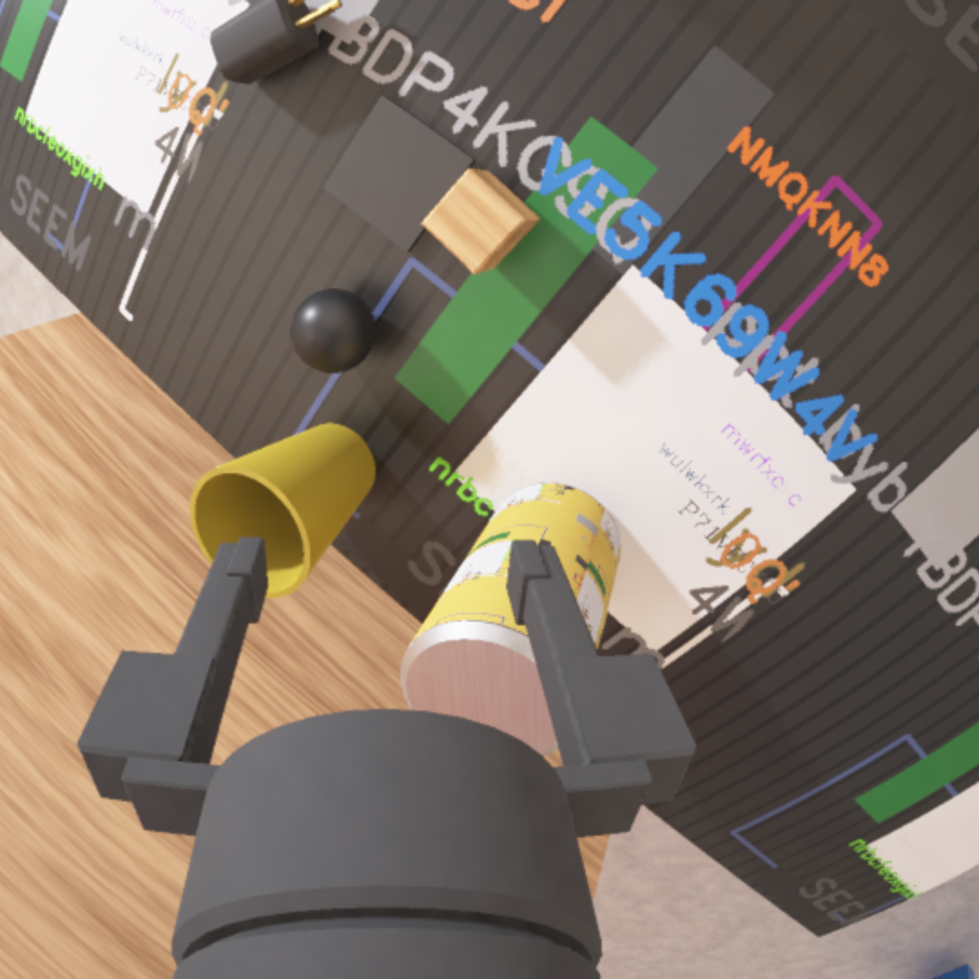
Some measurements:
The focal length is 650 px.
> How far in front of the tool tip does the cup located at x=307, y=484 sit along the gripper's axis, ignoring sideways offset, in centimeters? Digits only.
10
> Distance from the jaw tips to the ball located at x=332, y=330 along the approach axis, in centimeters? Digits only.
13
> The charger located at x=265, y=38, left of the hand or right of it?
left
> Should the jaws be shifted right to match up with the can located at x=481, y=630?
Yes.
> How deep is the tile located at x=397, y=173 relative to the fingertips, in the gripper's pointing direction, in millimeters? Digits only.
150
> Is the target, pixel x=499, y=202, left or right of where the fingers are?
right
